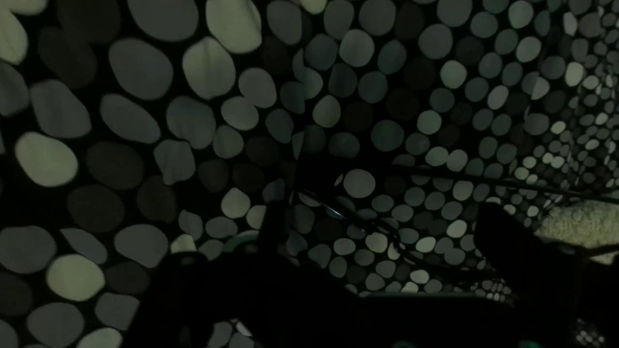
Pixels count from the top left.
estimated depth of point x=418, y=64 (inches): 12
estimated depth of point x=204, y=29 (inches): 10
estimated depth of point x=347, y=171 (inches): 13
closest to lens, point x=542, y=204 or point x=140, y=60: point x=140, y=60
